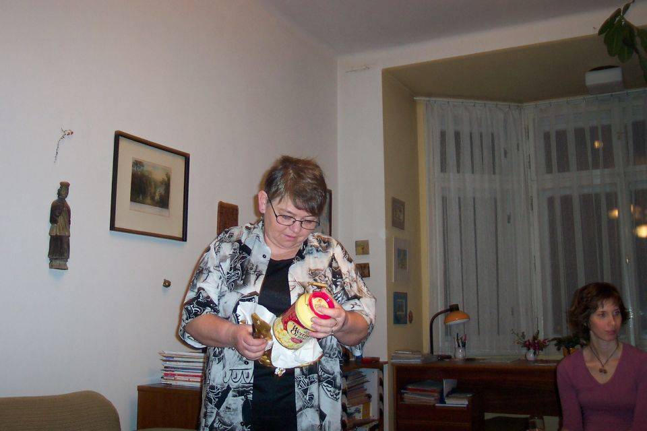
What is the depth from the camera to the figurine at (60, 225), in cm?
268.8
